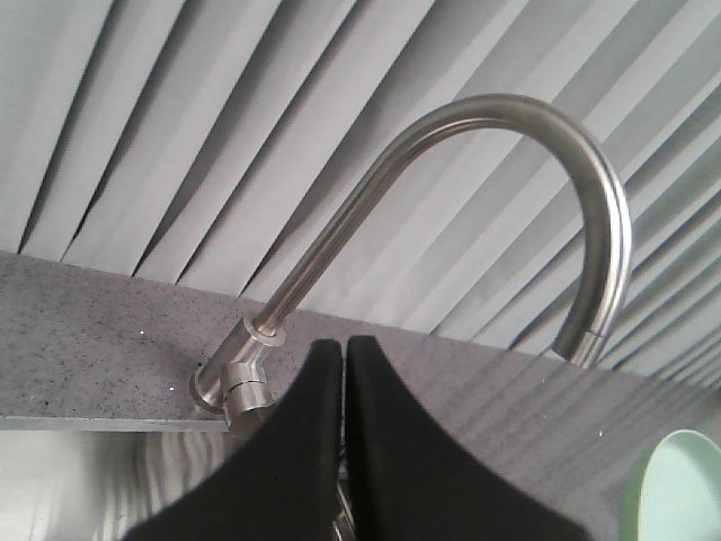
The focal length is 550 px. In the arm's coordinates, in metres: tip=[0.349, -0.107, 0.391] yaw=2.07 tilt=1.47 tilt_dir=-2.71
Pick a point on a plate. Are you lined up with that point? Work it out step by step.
Plate: at (682, 490)
Where the gripper would land if it went straight down: (349, 387)
Offset right in the picture ≈ 0.394 m
Offset up in the picture ≈ 0.202 m, ignoring height (the point only appears below the landing spot because of the viewpoint)
Picture right, in the arm's axes = (cos(yaw), sin(yaw)) = (cos(2.07), sin(2.07)) = (-0.479, 0.878)
Picture up, in the arm's axes = (-sin(yaw), cos(yaw)) = (-0.878, -0.479)
Move = offset right × picture right + offset up × picture up = 0.394 × (-0.479, 0.878) + 0.202 × (-0.878, -0.479) = (-0.366, 0.249) m
Goal = tip + move = (0.349, -0.107) + (-0.366, 0.249) = (-0.017, 0.142) m
Distance to move = √((-0.366)² + 0.249²) = 0.443 m
Lined up (within 0.02 m)? 0.443 ≥ 0.02, so no
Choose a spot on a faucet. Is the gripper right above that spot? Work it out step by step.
Faucet: at (462, 116)
Where the gripper would land if it went straight down: (349, 387)
Offset right in the picture ≈ 0.073 m
Offset up in the picture ≈ 0.277 m
Picture right, in the arm's axes = (cos(yaw), sin(yaw)) = (cos(2.07), sin(2.07)) = (-0.479, 0.878)
Picture up, in the arm's axes = (-sin(yaw), cos(yaw)) = (-0.878, -0.479)
Move = offset right × picture right + offset up × picture up = 0.073 × (-0.479, 0.878) + 0.277 × (-0.878, -0.479) = (-0.278, -0.069) m
Goal = tip + move = (0.349, -0.107) + (-0.278, -0.069) = (0.071, -0.176) m
Distance to move = √((-0.278)² + (-0.069)²) = 0.286 m
Lined up (within 0.02 m)? 0.286 ≥ 0.02, so no
